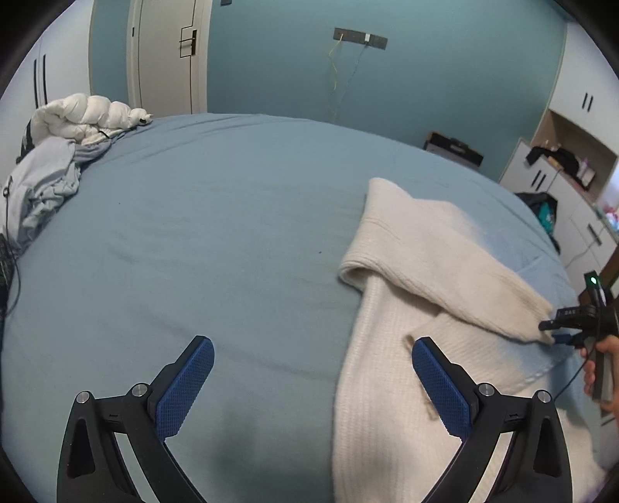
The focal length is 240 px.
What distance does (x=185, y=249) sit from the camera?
314 millimetres

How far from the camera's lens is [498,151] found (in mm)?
1350

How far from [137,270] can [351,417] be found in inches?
13.10

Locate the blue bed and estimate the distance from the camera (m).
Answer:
(217, 231), 0.344 m

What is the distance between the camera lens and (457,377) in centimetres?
7.6

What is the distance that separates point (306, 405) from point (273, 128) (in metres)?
0.737

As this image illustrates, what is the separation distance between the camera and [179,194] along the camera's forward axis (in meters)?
0.390

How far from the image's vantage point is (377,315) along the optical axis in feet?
0.816

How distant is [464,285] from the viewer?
1.017 feet

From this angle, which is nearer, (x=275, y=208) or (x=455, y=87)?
(x=275, y=208)

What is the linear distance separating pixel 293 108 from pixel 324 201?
149.4 cm

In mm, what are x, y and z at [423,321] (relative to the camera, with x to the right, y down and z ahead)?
(134, 62, 266)

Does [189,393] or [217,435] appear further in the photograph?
[217,435]

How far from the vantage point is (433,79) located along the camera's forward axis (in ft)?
3.611

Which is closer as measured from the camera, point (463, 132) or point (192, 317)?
point (192, 317)

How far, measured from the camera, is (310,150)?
1.880 ft

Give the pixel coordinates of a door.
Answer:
[166,53]

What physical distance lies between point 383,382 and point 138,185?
22.65 inches

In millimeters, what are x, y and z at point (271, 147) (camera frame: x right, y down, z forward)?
(-110, -317, 555)
